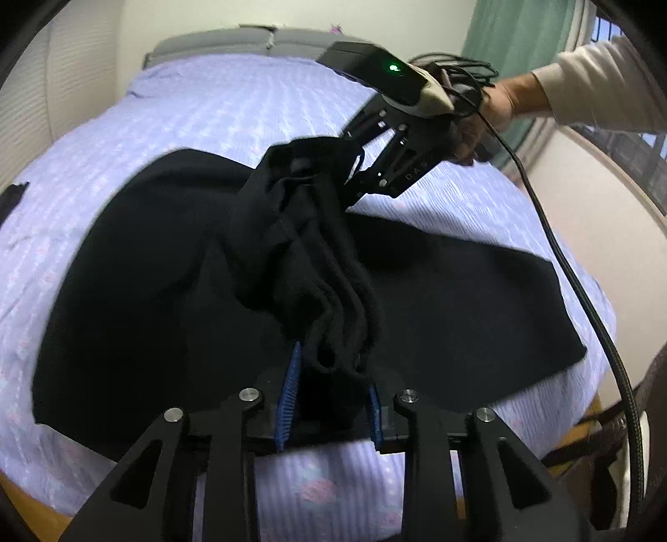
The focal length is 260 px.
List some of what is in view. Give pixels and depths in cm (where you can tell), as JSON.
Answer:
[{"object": "black cable", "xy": [582, 291]}, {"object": "grey headboard", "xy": [234, 40]}, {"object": "lilac flowered bed", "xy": [208, 104], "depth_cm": 51.7}]

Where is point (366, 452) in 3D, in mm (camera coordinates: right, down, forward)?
(21, 102, 129)

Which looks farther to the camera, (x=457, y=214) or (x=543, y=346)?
(x=457, y=214)

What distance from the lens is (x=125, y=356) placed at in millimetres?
118

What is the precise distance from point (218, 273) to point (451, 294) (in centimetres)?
20.2

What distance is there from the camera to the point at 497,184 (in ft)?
1.781

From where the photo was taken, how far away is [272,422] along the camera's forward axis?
0.068 metres

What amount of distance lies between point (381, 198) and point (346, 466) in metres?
0.303

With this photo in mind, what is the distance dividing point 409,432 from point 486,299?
229 mm

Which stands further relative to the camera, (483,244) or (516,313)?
(483,244)

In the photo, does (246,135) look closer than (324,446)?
No

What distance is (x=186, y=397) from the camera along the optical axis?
11.7 cm

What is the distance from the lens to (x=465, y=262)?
27.3cm

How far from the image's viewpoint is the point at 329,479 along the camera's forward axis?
116 mm

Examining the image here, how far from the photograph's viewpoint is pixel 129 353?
0.395 ft

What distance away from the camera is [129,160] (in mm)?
292

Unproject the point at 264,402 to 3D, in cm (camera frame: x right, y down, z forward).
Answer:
(-2.2, 3.9, 7.5)

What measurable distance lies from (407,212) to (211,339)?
0.274 m
